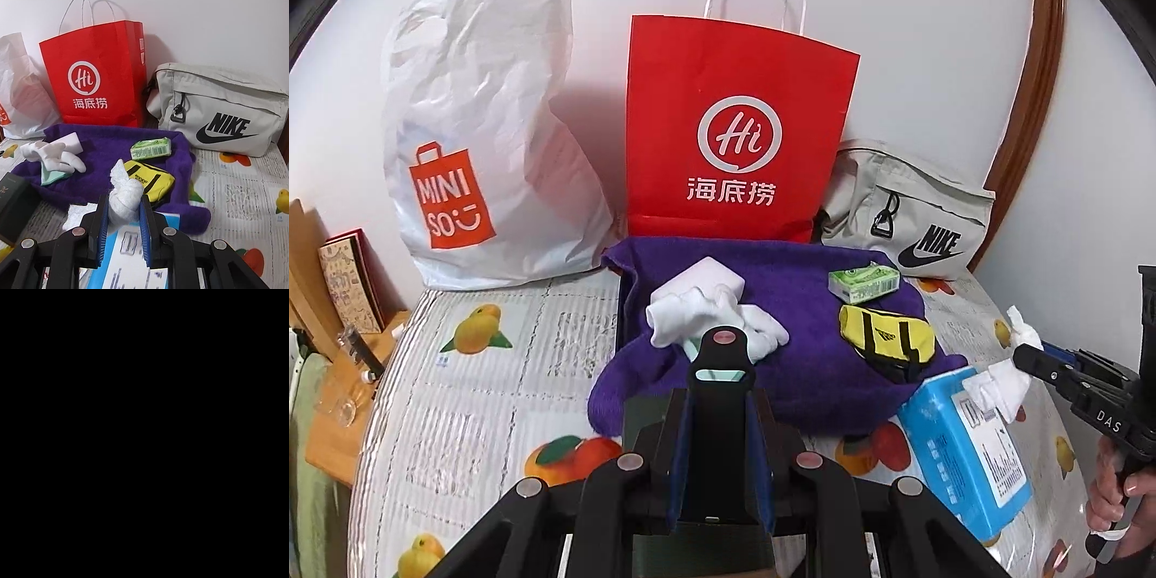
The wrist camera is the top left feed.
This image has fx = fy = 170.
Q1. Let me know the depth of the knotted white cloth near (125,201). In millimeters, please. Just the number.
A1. 106

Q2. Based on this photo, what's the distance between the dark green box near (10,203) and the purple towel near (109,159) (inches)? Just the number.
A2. 8.7

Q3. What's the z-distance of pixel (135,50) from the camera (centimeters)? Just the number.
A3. 32.1

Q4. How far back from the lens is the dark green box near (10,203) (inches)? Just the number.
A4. 7.6

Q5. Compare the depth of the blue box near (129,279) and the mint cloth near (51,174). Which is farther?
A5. mint cloth

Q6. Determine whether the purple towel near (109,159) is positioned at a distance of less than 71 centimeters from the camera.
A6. Yep

